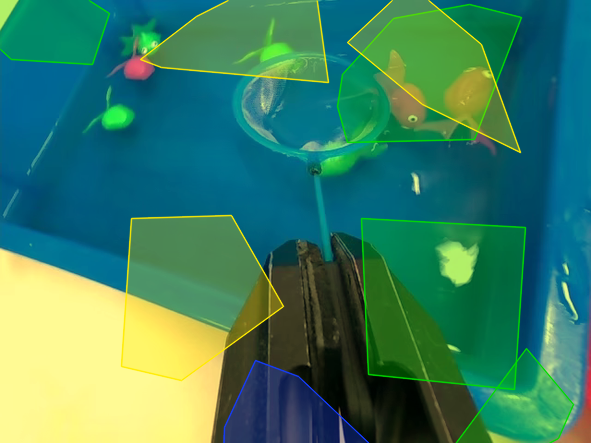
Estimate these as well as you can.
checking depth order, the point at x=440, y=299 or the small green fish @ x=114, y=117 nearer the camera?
The point at x=440, y=299.

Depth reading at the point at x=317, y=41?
About 21.7 cm.

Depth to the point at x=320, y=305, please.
About 6.7 cm.

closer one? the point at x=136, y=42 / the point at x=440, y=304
The point at x=440, y=304.

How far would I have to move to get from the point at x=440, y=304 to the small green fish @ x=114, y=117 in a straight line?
About 21.5 cm.

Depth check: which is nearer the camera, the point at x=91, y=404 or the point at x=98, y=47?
The point at x=91, y=404.

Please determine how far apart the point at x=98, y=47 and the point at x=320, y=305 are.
About 28.3 cm.

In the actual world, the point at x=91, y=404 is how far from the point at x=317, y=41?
About 24.6 cm.

